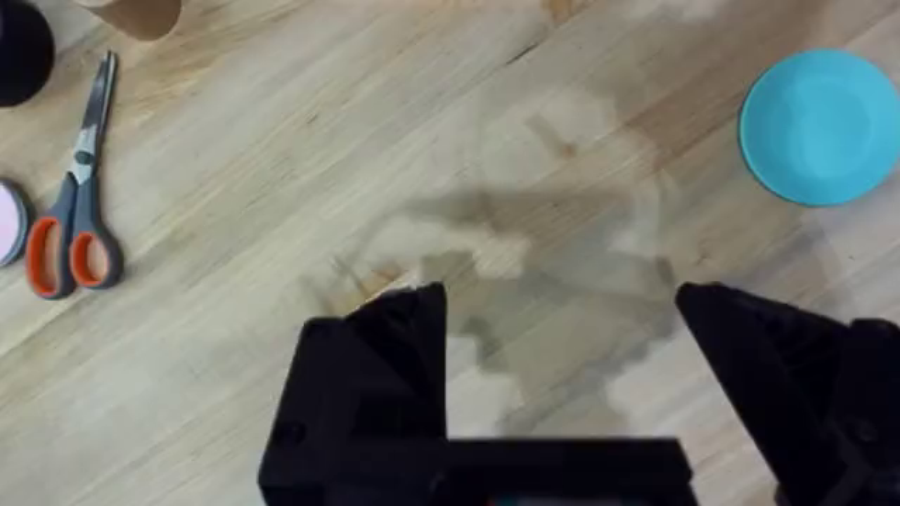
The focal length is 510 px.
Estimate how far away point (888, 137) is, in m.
0.375
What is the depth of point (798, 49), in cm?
38.6
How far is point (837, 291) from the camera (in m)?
0.384
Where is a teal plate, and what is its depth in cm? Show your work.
Position in the image: (820, 125)
Edges: (819, 49), (819, 205)
Size in pixels = 205 - 49 = 156 px
Real size ≈ 11.6 cm
Distance = focal length × real size / size in pixels = 510 × 11.6 / 156 = 37.9 cm
